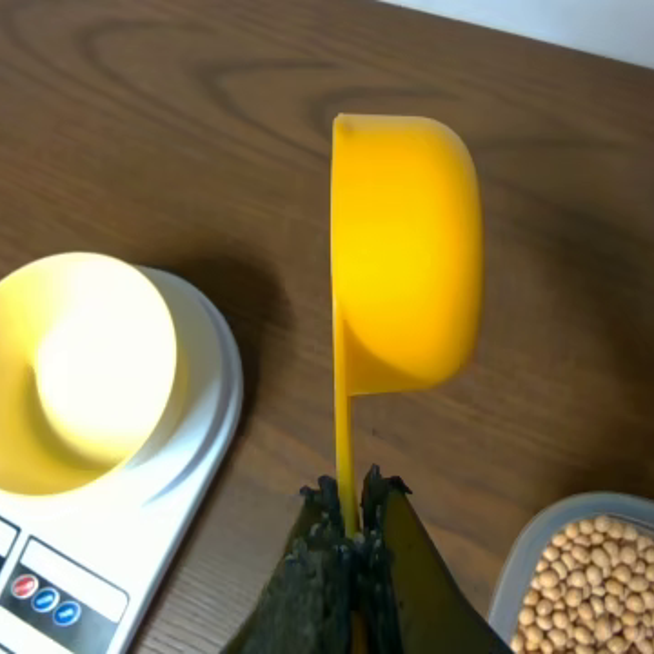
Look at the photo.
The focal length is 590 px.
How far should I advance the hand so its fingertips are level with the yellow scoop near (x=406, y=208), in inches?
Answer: 1.3 in along the approach axis.
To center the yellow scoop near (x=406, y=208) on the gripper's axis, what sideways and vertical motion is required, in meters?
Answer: The gripper should go 0.012 m right and 0.046 m up.
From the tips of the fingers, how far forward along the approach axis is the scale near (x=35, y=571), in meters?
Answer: 0.153 m.
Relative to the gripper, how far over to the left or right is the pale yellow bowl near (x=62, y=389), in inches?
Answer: Around 5.9 in left.
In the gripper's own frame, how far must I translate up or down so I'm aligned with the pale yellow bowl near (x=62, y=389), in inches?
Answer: It's 3.7 in down.
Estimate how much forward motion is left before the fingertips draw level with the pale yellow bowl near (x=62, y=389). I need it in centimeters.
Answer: 20.1 cm or so.
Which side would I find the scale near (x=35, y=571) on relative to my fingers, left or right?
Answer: Easy: left.
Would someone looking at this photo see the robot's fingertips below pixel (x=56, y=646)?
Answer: No.
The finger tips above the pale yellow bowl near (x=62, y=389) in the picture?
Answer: No.
